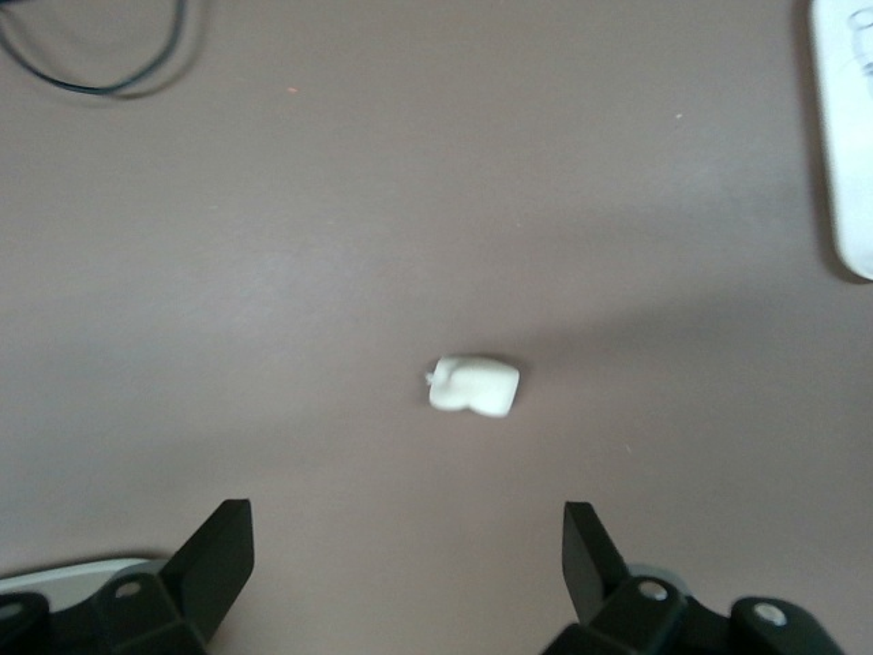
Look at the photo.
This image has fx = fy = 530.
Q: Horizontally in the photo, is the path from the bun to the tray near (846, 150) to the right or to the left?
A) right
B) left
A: A
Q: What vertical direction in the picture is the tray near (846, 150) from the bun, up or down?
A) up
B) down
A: A
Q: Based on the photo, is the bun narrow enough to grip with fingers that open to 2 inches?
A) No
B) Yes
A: B
